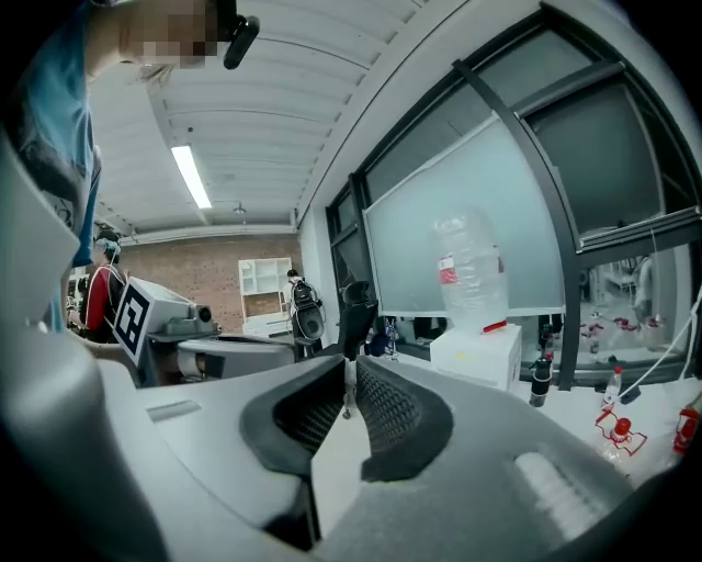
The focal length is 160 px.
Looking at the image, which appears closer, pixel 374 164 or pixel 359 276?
pixel 374 164

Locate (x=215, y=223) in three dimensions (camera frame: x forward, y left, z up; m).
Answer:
(2.725, 2.742, 1.103)

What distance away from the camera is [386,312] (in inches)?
69.90

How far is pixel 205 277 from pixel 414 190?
12.399ft

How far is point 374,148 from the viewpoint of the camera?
1.572 meters

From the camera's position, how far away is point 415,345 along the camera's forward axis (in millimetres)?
1555

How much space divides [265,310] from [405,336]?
2752 millimetres

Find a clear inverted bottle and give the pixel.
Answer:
(468,270)

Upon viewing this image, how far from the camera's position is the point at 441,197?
1.078 metres

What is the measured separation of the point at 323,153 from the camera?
1832 mm

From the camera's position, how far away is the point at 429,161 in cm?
108.9

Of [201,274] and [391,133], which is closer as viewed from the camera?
[391,133]

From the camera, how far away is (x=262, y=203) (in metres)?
2.754

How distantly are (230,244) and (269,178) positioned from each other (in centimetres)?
170.6

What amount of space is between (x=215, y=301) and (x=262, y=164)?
2.647 metres

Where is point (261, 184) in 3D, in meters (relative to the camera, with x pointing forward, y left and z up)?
(2.231, 1.406, 1.463)

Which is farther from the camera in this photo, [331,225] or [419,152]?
[331,225]

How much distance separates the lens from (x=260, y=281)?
300.6 centimetres
